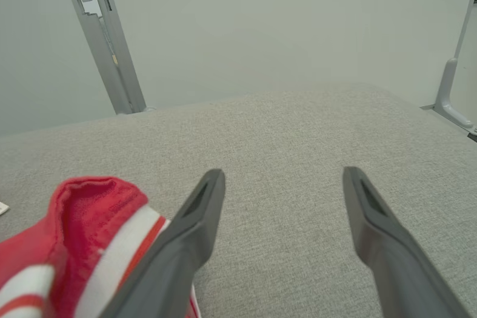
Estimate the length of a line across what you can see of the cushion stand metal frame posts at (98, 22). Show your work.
Actual size ≈ 8.1 cm
Edges: (82, 28), (119, 15)
Size in pixels = √((119 - 82)² + (28 - 15)²) = 39 px
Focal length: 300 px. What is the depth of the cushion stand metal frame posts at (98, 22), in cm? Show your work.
Depth = focal length · actual size / size in pixels = 300 · 8.1 / 39 = 62.3 cm
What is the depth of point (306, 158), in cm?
32.0
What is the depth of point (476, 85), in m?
1.419
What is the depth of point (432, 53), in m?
0.938
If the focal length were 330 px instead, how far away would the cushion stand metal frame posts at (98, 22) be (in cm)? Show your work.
Depth = focal length · actual size / size in pixels = 330 · 8.1 / 39 = 68.5 cm
